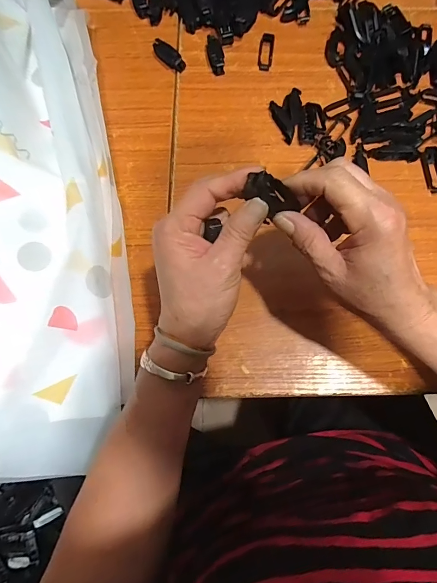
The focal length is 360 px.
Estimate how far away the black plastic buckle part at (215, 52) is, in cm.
45.2
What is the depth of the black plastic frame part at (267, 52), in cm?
46.1
